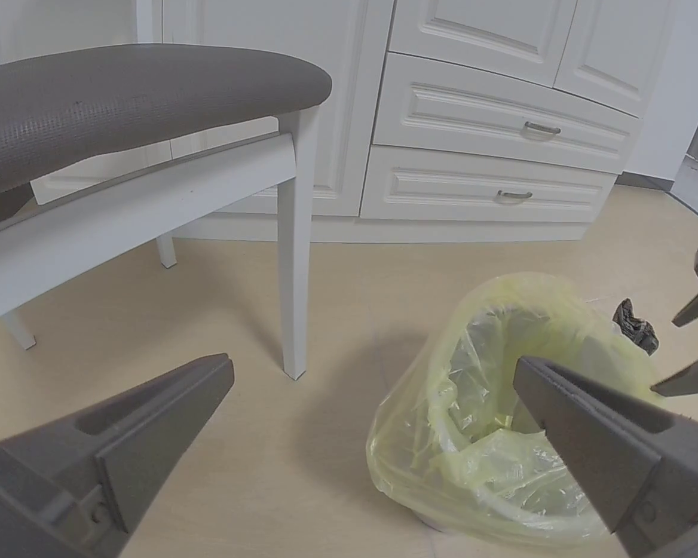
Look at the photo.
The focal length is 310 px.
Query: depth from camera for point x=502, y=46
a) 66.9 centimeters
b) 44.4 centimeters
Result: b
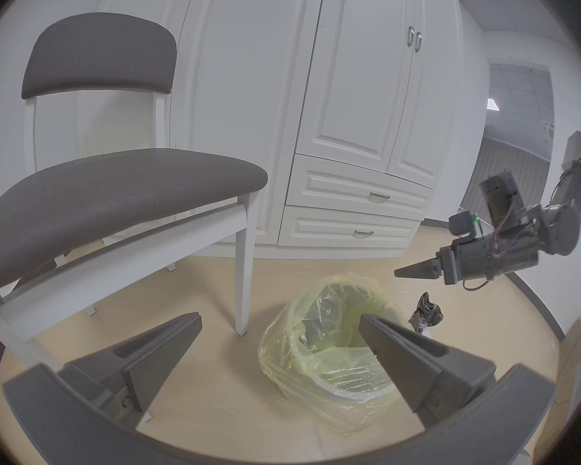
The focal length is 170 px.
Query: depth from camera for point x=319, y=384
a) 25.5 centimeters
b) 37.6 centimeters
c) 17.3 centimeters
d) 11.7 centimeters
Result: c
